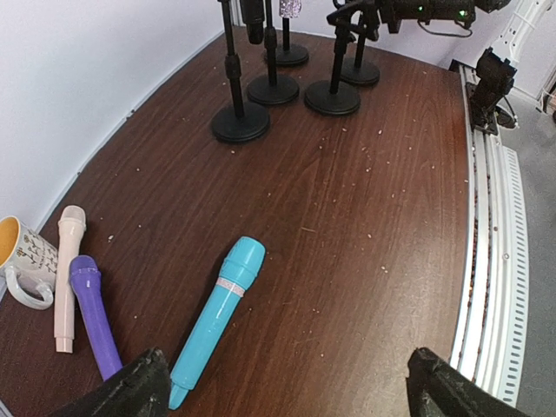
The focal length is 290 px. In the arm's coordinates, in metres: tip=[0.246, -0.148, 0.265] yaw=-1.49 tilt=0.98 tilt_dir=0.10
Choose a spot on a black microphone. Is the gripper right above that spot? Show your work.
Black microphone: at (255, 23)
Spot straight below the gripper: (296, 376)
Offset right in the image ≈ -0.046 m
Offset up in the image ≈ 0.397 m
Image right, in the arm's axes = (cos(yaw), sin(yaw)) = (cos(-1.49), sin(-1.49)) = (0.081, -0.997)
Image up, in the arm's axes = (-sin(yaw), cos(yaw)) = (0.997, 0.081)
Move = offset right × image right + offset up × image up = -0.046 × (0.081, -0.997) + 0.397 × (0.997, 0.081) = (0.392, 0.078) m
Goal = tip + move = (0.246, -0.148) + (0.392, 0.078) = (0.638, -0.070) m
Length of the move = √(0.392² + 0.078²) = 0.400 m
Lined up (within 0.02 m)? 0.400 ≥ 0.02, so no
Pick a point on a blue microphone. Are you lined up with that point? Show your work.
Blue microphone: at (241, 265)
Spot straight below the gripper: (296, 376)
Offset right in the image ≈ -0.064 m
Offset up in the image ≈ 0.128 m
Image right, in the arm's axes = (cos(yaw), sin(yaw)) = (cos(-1.49), sin(-1.49)) = (0.081, -0.997)
Image up, in the arm's axes = (-sin(yaw), cos(yaw)) = (0.997, 0.081)
Move = offset right × image right + offset up × image up = -0.064 × (0.081, -0.997) + 0.128 × (0.997, 0.081) = (0.122, 0.074) m
Goal = tip + move = (0.246, -0.148) + (0.122, 0.074) = (0.368, -0.074) m
Length of the move = √(0.122² + 0.074²) = 0.143 m
Lined up (within 0.02 m)? 0.143 ≥ 0.02, so no
